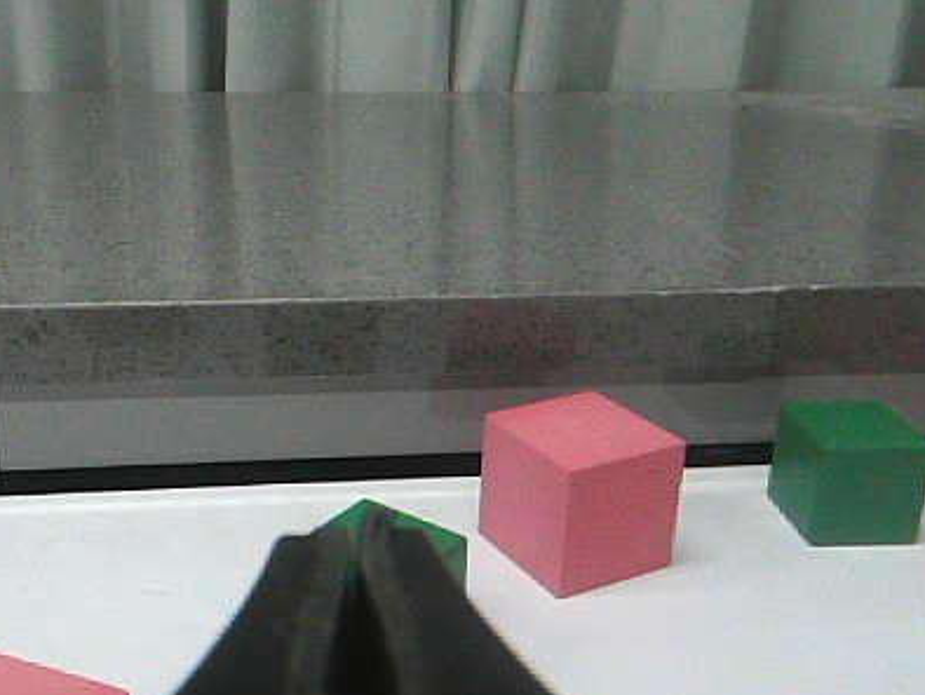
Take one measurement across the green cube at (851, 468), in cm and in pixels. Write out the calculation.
True span ≈ 6.5 cm
Edges: (851, 402), (851, 543)
Span in the image = 543 - 402 = 141 px
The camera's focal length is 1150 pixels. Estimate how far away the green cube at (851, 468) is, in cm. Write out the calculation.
Depth = focal length × true span / span in the image = 1150 × 6.5 / 141 = 53.0 cm
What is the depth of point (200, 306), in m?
0.515
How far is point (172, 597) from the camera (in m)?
0.470
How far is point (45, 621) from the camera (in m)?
0.454
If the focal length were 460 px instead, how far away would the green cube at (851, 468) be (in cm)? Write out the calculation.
Depth = focal length × true span / span in the image = 460 × 6.5 / 141 = 21.2 cm
